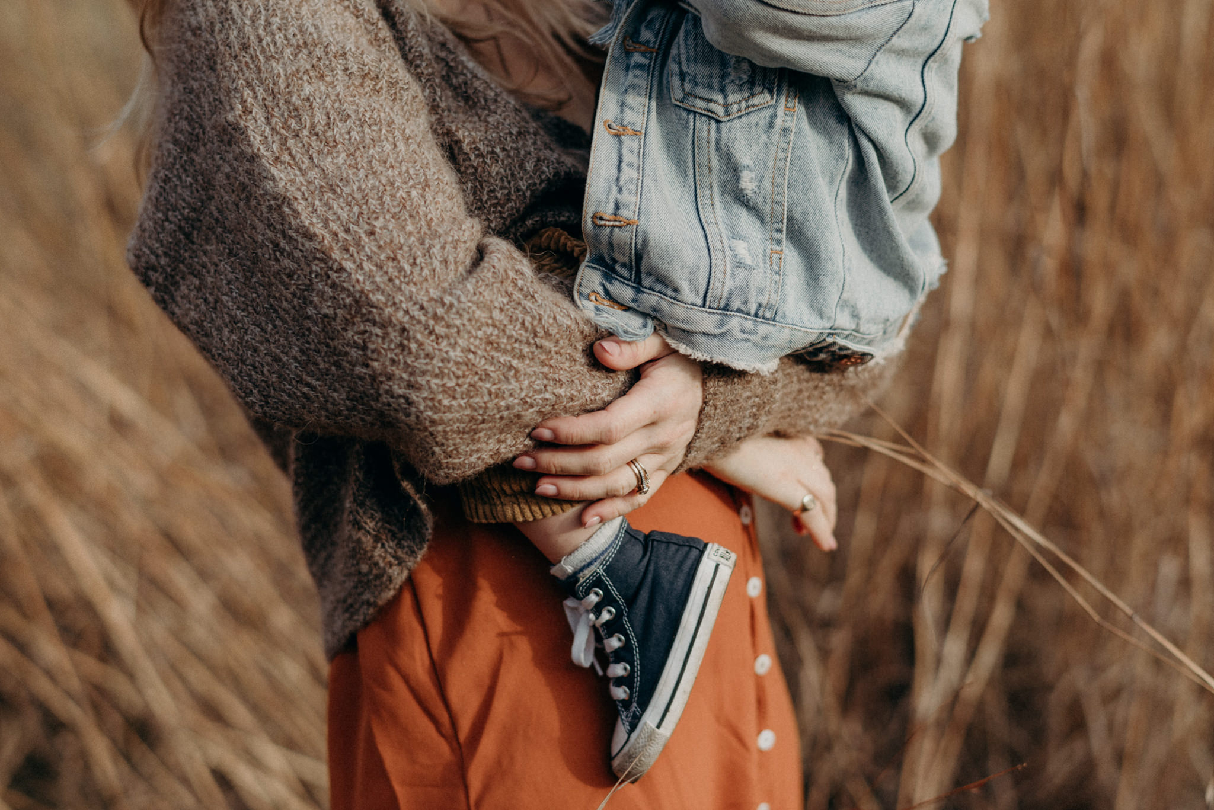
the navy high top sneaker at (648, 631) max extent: 13.8 centimeters
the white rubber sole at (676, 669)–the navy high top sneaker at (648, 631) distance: 2.5 centimeters
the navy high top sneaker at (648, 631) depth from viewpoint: 47.2 centimeters
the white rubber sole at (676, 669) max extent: 13.7 centimeters
